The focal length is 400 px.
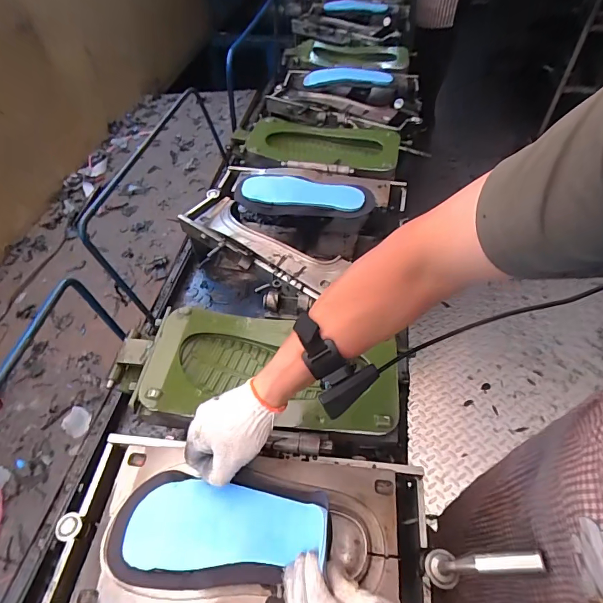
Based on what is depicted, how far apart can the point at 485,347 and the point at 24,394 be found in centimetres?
146.2

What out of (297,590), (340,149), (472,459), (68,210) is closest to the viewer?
(297,590)

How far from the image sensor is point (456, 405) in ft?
4.631

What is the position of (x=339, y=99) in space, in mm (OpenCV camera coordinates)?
(104, -556, 1090)

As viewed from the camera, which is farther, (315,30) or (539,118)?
(539,118)

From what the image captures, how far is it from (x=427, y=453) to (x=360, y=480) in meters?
0.955

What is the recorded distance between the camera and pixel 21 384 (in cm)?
78.5

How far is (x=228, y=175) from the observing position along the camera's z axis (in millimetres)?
923

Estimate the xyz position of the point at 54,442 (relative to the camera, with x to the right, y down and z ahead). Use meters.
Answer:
(-0.445, 0.254, 0.714)

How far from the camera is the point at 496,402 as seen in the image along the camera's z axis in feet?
4.650

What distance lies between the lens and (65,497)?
58.5 centimetres

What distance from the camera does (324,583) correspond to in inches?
13.81

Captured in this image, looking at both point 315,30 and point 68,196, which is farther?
point 315,30

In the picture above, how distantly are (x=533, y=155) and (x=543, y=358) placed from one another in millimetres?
1491

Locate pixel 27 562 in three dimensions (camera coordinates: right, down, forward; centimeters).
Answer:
(-37.3, 35.7, 54.0)

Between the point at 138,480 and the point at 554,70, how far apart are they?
8.716 ft

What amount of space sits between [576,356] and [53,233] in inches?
71.03

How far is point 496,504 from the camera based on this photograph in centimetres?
52.2

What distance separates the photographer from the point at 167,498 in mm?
430

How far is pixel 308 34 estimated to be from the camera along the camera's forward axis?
5.282 feet

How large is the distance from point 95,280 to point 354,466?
0.774m

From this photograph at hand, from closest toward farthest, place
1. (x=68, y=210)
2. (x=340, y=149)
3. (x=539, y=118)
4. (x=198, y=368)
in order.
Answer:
(x=198, y=368) → (x=340, y=149) → (x=68, y=210) → (x=539, y=118)
